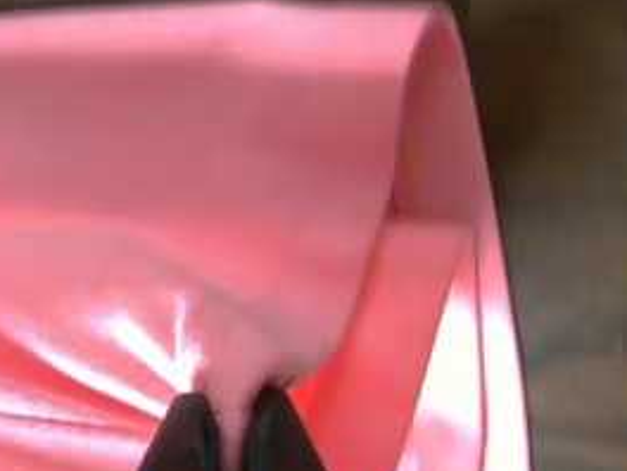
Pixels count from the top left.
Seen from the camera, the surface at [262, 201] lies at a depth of 155 millimeters.
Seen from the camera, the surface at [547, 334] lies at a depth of 170 millimeters.
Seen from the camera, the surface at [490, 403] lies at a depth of 172 millimeters.
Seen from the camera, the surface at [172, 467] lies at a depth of 74 millimeters.
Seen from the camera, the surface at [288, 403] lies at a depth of 91 millimeters.
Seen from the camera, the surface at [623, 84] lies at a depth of 152 millimeters.
